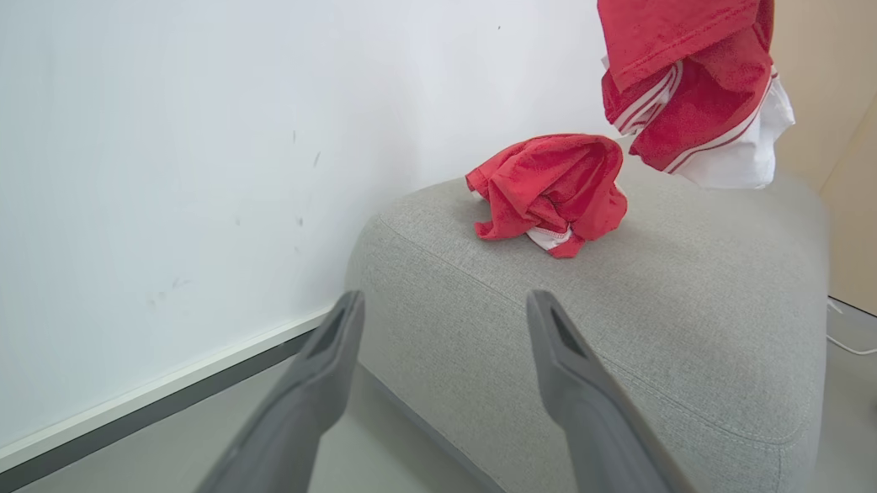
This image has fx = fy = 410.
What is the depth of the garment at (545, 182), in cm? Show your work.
True size ≈ 12.5 cm
Edges: (541, 136), (552, 254)
Size in pixels = √((552 − 541)² + (254 − 136)²) = 119 px
Depth = focal length × true size / size in pixels = 410 × 12.5 / 119 = 43.1 cm
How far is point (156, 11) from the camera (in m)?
0.373
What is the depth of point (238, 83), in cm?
45.8
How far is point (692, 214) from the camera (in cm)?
59.8
